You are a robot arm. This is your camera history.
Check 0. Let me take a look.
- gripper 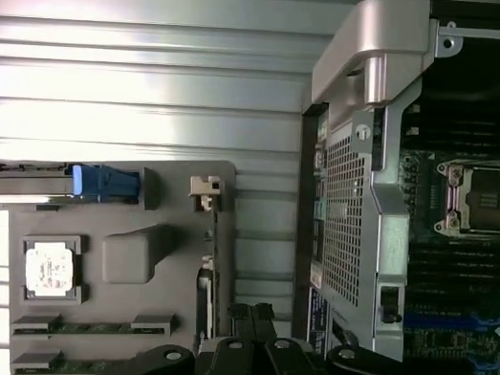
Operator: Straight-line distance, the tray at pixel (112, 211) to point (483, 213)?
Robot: About 353 millimetres.
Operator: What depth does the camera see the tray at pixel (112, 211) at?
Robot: About 352 millimetres.
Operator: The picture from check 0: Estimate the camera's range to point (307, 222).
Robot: About 355 millimetres.
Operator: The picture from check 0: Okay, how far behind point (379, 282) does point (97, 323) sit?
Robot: About 141 millimetres.
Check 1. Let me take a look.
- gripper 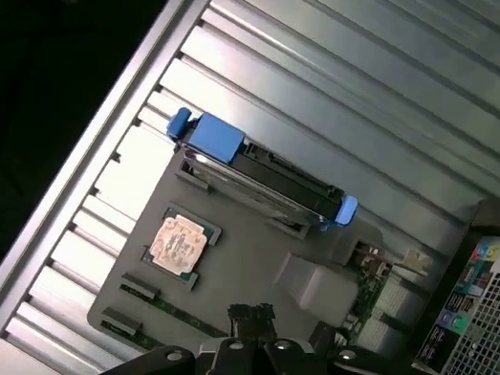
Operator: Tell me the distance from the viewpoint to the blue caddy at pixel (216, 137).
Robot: About 210 millimetres.
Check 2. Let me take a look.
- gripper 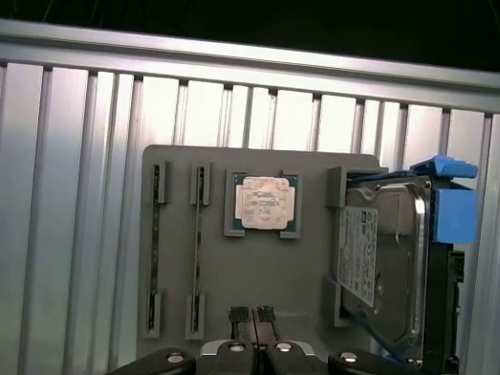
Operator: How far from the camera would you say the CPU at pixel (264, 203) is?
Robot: About 313 millimetres.
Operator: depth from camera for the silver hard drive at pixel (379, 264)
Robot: About 230 millimetres.
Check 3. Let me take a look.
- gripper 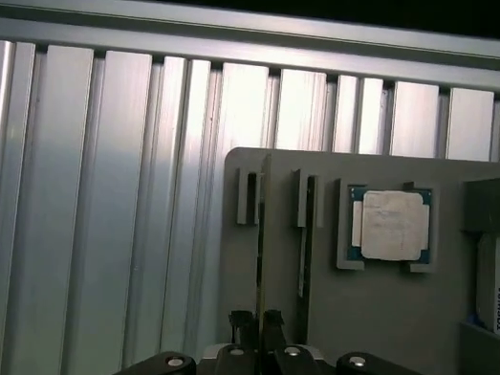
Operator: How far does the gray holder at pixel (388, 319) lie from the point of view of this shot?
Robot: About 246 millimetres.
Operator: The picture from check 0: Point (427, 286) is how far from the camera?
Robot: About 359 millimetres.
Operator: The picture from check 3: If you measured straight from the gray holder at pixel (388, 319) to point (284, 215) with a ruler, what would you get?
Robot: About 97 millimetres.
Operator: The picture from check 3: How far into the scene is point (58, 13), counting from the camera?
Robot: About 255 millimetres.
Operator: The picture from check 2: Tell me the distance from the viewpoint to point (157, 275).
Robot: About 318 millimetres.
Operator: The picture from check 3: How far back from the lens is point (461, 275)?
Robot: About 252 millimetres.
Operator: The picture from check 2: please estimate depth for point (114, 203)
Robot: About 326 millimetres.
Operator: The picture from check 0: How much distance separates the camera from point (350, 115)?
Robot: About 280 millimetres.
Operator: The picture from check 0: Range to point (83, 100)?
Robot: About 364 millimetres.
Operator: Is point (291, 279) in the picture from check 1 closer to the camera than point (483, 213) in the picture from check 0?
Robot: Yes.
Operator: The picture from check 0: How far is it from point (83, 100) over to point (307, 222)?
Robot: About 248 millimetres.
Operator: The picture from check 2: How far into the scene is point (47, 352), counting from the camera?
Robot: About 318 millimetres.
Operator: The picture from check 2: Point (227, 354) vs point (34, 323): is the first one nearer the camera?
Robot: Yes.
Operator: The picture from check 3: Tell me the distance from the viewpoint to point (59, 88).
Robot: About 252 millimetres.
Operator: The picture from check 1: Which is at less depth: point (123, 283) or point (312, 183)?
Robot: Point (312, 183).
